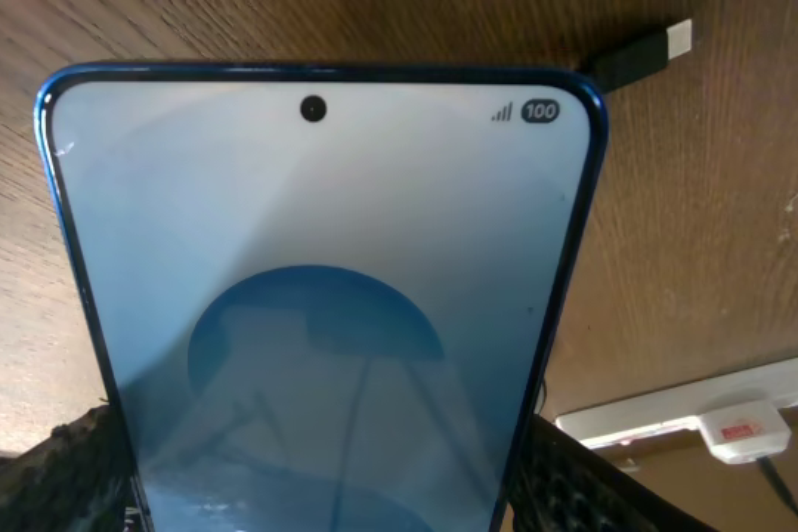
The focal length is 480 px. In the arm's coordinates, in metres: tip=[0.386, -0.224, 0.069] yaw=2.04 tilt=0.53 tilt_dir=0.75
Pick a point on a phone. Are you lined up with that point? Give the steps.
Phone: at (321, 296)
Spot straight below the gripper: (323, 436)
Offset right in the image ≈ 0.002 m
Offset up in the image ≈ 0.032 m
Image right, in the arm's axes = (cos(yaw), sin(yaw)) = (cos(2.04), sin(2.04)) = (-0.452, 0.892)
Image up, in the arm's axes = (-sin(yaw), cos(yaw)) = (-0.892, -0.452)
Move = offset right × image right + offset up × image up = 0.002 × (-0.452, 0.892) + 0.032 × (-0.892, -0.452) = (-0.029, -0.013) m
Target = tip + move = (0.386, -0.224) + (-0.029, -0.013) = (0.357, -0.237) m
Length of the move = √((-0.029)² + (-0.013)²) = 0.032 m
Lined up (within 0.02 m)? 0.032 ≥ 0.02, so no
